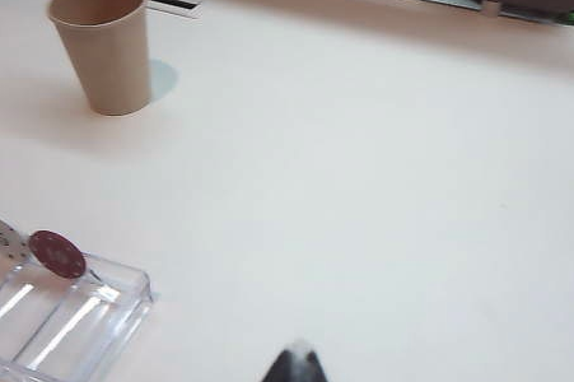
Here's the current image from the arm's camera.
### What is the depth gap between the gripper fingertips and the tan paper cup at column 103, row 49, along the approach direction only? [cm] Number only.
35.7

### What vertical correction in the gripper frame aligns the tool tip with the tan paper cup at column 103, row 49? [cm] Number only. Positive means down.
10.6

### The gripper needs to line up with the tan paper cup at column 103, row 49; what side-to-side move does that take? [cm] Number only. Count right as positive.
-19.5

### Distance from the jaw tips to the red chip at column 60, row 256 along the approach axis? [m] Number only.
0.207

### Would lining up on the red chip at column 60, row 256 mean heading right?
no

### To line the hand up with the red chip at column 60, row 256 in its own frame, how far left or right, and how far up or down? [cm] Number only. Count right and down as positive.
[-18.1, 18.2]

